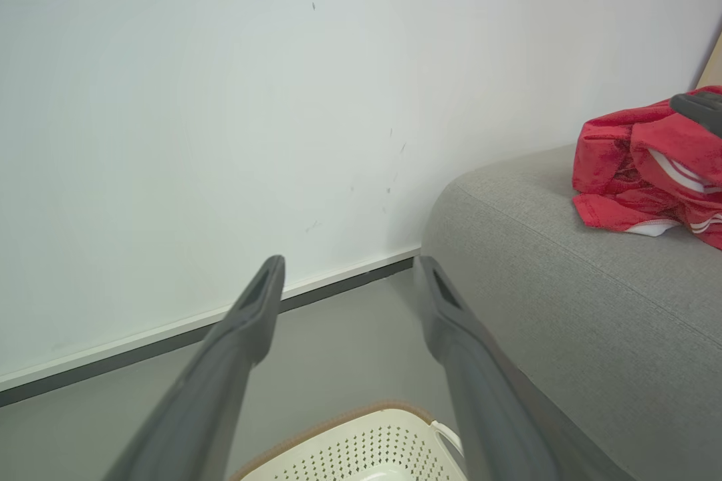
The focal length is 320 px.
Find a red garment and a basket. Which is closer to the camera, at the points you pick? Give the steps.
Red garment: pixel (662, 178), depth ~ 38.4 cm
Basket: pixel (380, 445), depth ~ 47.9 cm
Depths: 38.4 < 47.9
Closer: red garment
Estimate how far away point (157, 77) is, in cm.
43.5
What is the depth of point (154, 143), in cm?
47.3
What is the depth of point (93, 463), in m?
0.50
